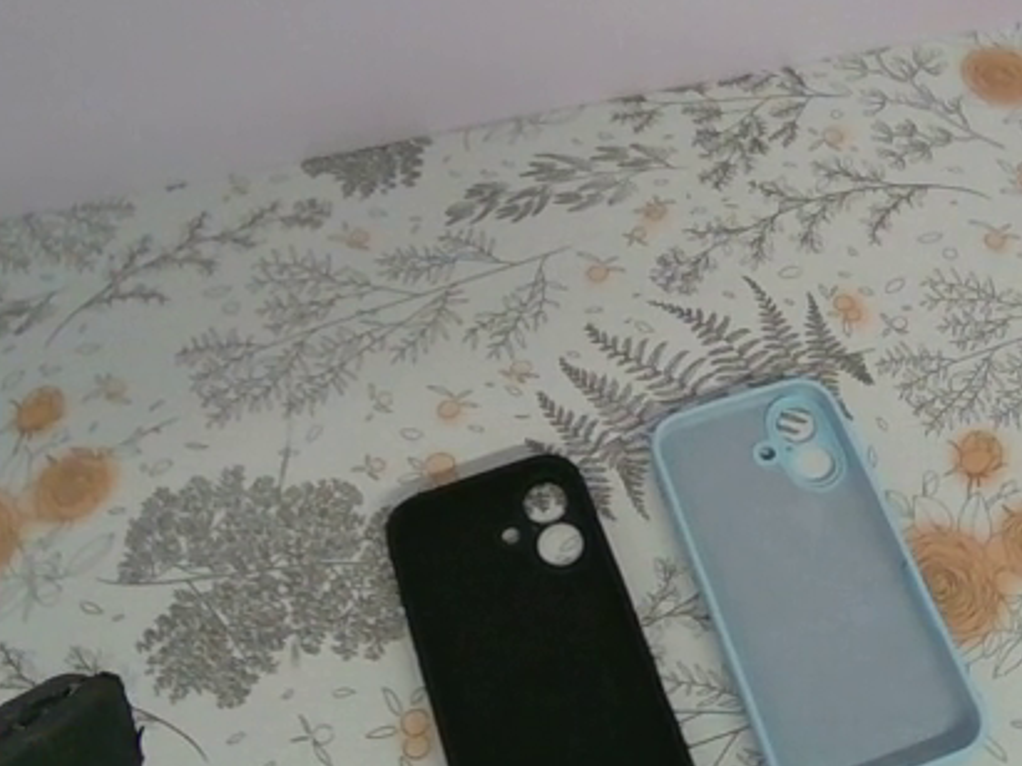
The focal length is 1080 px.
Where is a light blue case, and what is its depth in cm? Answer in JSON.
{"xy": [826, 622], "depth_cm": 38.6}
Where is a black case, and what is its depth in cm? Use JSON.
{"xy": [555, 727], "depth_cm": 36.3}
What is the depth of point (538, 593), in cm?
38.8
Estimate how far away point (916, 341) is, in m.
0.449
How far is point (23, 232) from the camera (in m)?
0.471
